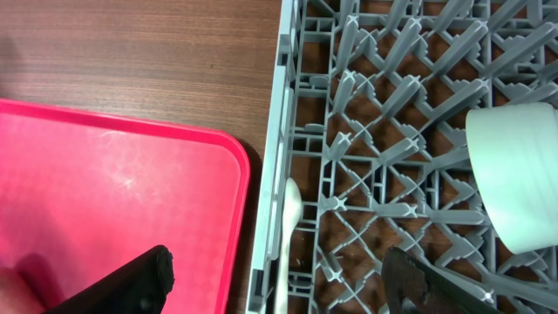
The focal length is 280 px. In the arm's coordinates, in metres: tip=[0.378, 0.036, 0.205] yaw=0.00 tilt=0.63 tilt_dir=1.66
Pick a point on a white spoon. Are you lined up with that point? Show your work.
White spoon: at (290, 214)
Spot straight below the gripper: (288, 231)
Offset right in the image ≈ 0.002 m
Offset up in the image ≈ 0.016 m
Image right, in the arm's axes = (cos(yaw), sin(yaw)) = (cos(0.00), sin(0.00)) = (1.000, 0.000)
Image up, in the arm's axes = (-sin(yaw), cos(yaw)) = (0.000, 1.000)
Move = offset right × image right + offset up × image up = 0.002 × (1.000, 0.000) + 0.016 × (0.000, 1.000) = (0.002, 0.016) m
Goal = tip + move = (0.378, 0.036) + (0.002, 0.016) = (0.380, 0.052) m
Length of the move = √(0.002² + 0.016²) = 0.016 m
Lined up (within 0.02 m)? 0.016 < 0.02, so yes
